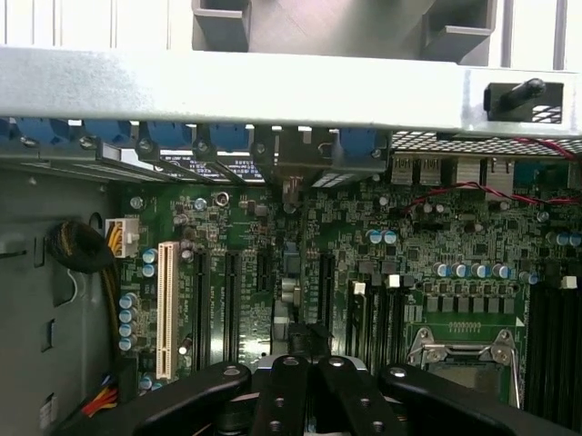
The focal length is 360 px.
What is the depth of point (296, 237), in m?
0.236
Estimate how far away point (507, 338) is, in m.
0.241
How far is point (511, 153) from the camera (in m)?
0.201
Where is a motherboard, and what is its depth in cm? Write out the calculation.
Location: (423, 283)
Opposite edges: (121, 280), (529, 296)
Span in the image = √((529 - 121)² + (296 - 280)²) = 408 px
Real span ≈ 27.3 cm
Depth = focal length × real span / span in the image = 360 × 27.3 / 408 = 24.1 cm
